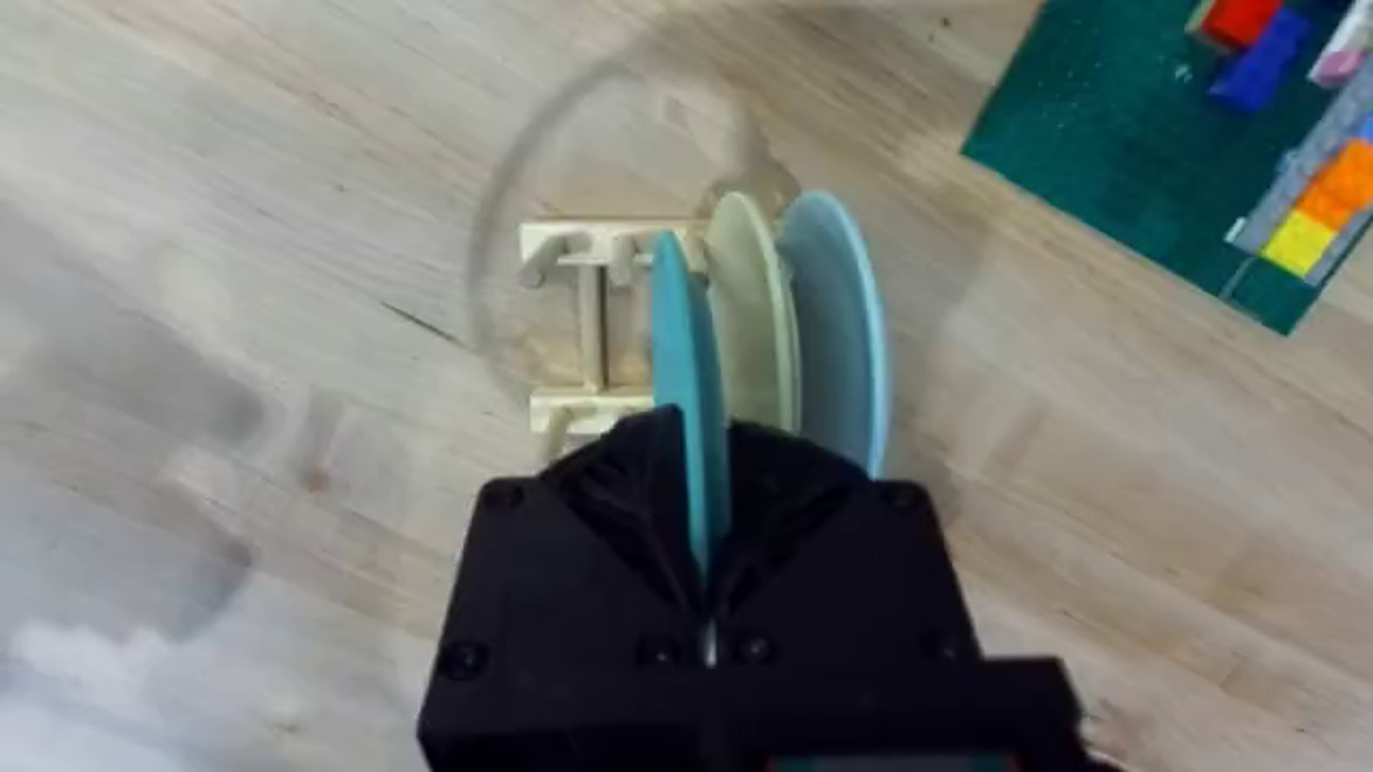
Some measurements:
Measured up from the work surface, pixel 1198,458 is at 0.0 inches.
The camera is 12.0 inches above the work surface.
